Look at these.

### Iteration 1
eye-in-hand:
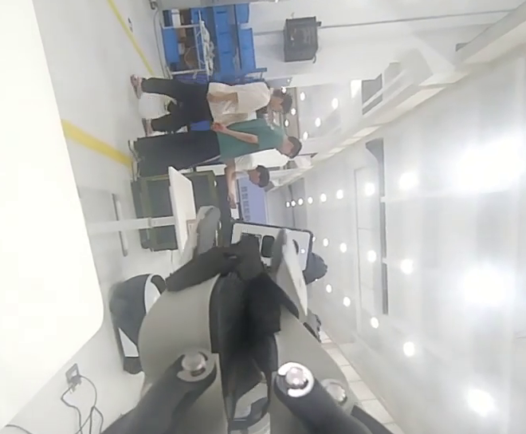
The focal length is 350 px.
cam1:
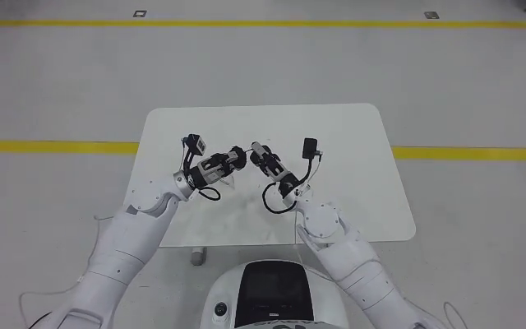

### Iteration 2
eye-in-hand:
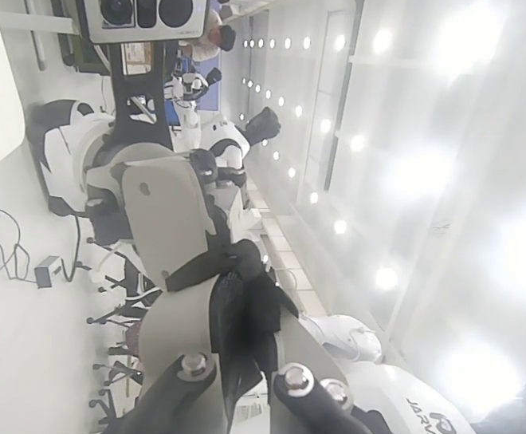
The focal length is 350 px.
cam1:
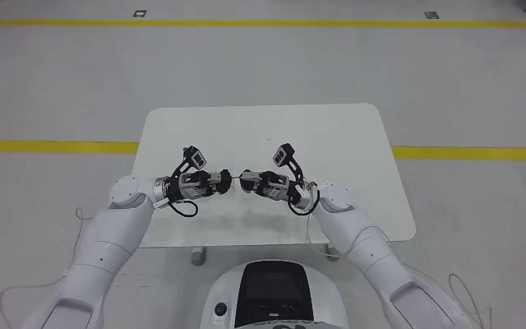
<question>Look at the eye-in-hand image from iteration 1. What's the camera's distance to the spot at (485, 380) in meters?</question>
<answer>About 4.33 meters</answer>
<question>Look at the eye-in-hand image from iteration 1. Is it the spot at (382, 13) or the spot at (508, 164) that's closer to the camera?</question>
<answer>The spot at (508, 164)</answer>
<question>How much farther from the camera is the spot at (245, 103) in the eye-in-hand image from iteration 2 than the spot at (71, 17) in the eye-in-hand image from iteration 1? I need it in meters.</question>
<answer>4.95 meters</answer>
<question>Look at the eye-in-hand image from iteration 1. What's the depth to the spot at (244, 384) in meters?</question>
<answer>About 0.11 meters</answer>
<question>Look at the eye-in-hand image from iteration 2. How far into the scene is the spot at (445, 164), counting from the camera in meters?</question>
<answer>About 4.73 meters</answer>
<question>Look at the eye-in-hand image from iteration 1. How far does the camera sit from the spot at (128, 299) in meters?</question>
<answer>About 2.29 meters</answer>
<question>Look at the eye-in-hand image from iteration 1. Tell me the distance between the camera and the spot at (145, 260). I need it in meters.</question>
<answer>About 3.22 meters</answer>
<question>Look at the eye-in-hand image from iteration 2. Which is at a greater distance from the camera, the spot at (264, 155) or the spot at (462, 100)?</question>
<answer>The spot at (264, 155)</answer>
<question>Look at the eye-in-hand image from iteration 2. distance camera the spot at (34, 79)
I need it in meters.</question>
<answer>About 2.33 meters</answer>
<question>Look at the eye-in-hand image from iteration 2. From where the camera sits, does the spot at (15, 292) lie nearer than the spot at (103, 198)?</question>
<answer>No</answer>
